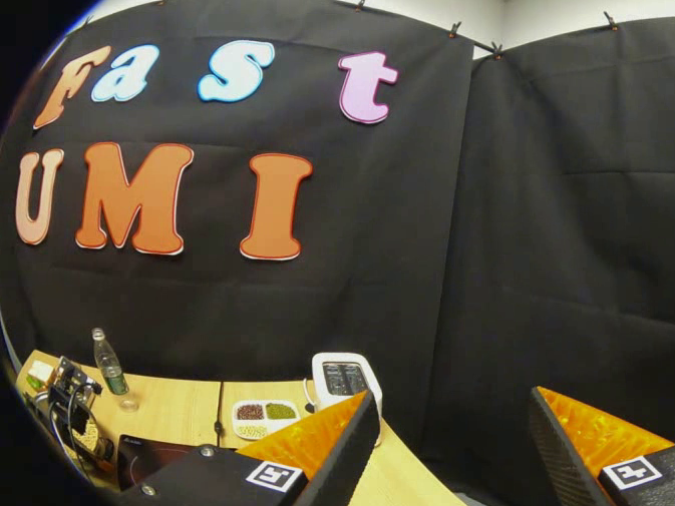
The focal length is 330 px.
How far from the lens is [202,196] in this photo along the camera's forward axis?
0.74 metres

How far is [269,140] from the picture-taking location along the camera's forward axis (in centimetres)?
75.3

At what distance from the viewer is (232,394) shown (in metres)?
0.76

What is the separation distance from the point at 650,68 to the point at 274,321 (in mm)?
1183

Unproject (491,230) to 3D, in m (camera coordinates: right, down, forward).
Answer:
(0.432, -0.073, 0.828)

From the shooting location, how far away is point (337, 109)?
2.570 ft

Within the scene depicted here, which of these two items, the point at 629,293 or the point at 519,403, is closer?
the point at 629,293

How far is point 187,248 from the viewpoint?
768 millimetres

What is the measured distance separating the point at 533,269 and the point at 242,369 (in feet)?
2.88

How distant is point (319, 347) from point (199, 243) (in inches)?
18.92

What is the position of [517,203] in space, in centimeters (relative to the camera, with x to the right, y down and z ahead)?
(46.4, -15.2, 73.9)

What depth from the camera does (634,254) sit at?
1.375 ft

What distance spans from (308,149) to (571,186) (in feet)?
2.14

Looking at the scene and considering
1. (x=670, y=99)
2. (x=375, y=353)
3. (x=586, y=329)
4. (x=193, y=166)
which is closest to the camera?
(x=670, y=99)

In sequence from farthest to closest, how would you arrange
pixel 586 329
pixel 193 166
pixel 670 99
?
pixel 193 166, pixel 586 329, pixel 670 99

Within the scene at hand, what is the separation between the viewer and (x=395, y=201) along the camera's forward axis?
89.0 centimetres

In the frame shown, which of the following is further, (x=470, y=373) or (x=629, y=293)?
(x=470, y=373)

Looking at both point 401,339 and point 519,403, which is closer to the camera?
point 519,403

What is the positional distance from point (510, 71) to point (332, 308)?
101.8cm

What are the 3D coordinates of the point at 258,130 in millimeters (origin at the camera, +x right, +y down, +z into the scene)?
(-220, -333, 740)

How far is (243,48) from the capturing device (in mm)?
679

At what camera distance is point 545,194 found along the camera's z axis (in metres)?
0.65

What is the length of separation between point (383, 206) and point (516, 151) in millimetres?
418
